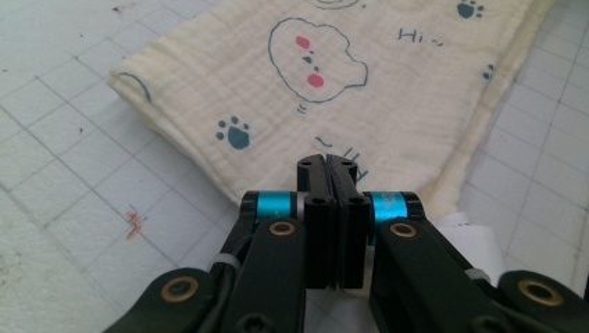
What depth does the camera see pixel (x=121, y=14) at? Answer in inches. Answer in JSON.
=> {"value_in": 6.9}
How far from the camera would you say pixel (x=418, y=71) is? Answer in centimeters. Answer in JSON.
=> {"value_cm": 16.4}
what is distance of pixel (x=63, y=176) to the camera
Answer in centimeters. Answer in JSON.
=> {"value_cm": 12.2}
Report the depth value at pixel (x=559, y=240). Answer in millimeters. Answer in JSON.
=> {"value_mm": 121}
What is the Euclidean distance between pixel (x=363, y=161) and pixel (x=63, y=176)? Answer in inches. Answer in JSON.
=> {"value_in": 4.8}
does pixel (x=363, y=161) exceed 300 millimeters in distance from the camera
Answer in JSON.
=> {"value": false}
